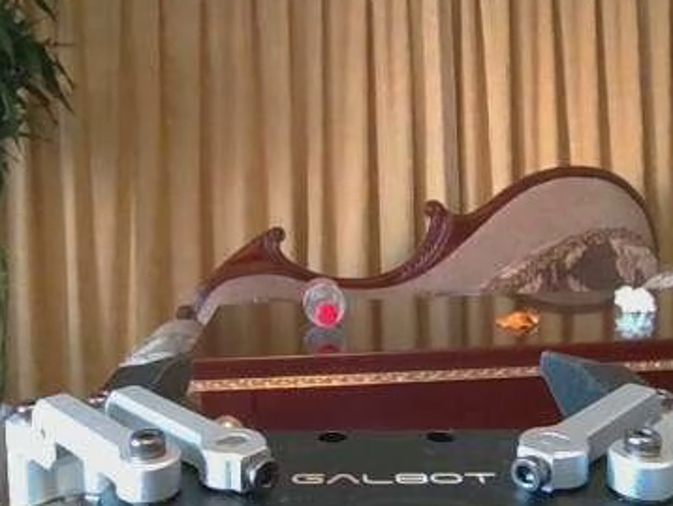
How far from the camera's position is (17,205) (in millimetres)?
3011

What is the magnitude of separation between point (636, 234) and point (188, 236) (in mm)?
1738

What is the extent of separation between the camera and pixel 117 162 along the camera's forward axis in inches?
119.66

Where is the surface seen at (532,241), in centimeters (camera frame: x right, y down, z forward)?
(67.6, -4.2, 255.7)

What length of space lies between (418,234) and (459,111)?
56.4 cm

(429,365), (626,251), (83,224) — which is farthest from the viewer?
(83,224)

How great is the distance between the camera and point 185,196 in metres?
3.075

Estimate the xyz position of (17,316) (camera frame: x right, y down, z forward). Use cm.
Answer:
(-130.0, 25.7, 303.1)

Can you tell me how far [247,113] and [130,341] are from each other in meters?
1.047

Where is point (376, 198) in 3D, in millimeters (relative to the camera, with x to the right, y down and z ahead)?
(171, -236, 3147)

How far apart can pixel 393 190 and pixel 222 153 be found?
0.734 meters

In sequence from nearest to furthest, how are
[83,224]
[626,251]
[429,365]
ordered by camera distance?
[429,365] < [626,251] < [83,224]

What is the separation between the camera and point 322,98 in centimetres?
309.1

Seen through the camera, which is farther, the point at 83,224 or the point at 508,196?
the point at 83,224

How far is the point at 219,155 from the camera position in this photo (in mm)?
3072

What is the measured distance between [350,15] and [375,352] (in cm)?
235.7

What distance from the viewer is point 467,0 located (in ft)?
10.280

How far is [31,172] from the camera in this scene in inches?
118.47

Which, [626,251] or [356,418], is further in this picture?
[626,251]

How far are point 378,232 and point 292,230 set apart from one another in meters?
0.374

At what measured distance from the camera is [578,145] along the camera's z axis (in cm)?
321.0

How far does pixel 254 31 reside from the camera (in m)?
3.042
